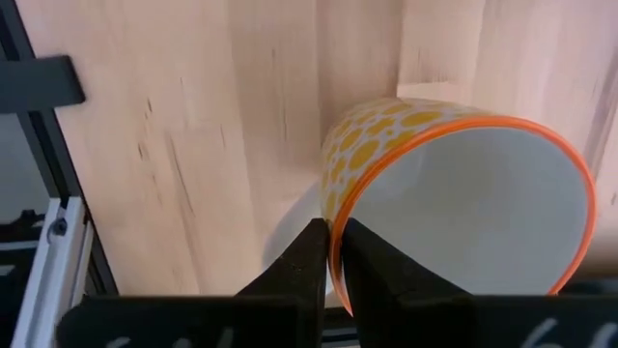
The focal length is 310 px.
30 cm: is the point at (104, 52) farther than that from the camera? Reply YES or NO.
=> NO.
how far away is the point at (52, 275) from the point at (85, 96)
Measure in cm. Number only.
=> 10.2
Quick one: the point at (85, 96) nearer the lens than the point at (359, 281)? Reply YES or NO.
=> NO.
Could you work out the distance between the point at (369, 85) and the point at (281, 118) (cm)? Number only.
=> 5.5
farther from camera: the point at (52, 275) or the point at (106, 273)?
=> point at (106, 273)
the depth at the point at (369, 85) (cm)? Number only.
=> 18.1
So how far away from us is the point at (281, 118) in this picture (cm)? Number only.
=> 18.5
